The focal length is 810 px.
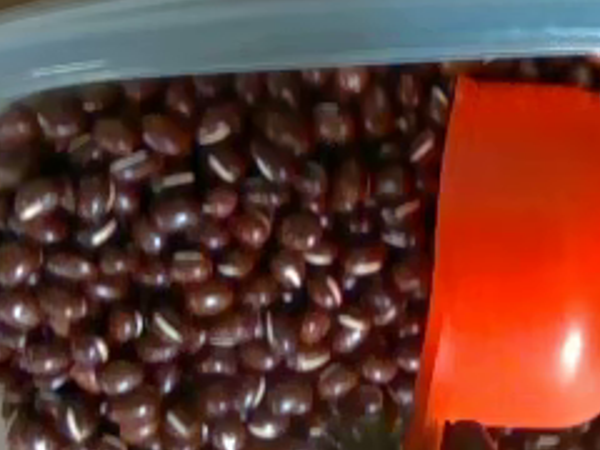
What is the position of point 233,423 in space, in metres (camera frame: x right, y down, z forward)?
(-0.010, 0.033, 0.144)

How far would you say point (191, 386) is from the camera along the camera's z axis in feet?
0.47

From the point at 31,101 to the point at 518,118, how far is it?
0.07 metres

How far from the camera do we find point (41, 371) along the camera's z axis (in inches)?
5.57

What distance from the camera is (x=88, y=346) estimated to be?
0.459 ft

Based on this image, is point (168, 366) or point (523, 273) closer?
point (523, 273)

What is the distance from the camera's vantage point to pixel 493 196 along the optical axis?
107mm

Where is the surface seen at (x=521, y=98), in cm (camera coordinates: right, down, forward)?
(3.2, -1.8, 11.4)

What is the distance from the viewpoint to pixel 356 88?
0.12 metres

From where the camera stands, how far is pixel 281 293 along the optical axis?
13.5 cm

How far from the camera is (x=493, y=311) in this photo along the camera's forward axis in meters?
0.11

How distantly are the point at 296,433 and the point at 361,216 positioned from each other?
0.04 metres

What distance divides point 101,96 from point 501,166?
0.06 metres

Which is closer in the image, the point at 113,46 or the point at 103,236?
the point at 113,46

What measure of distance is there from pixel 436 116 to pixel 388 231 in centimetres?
2.0

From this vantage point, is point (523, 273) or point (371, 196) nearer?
point (523, 273)

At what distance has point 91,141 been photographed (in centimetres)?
12.7

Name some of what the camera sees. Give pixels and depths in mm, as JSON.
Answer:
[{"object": "dark red-brown beans", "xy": [193, 313], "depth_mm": 137}, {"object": "red scoop", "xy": [521, 276], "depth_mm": 105}]
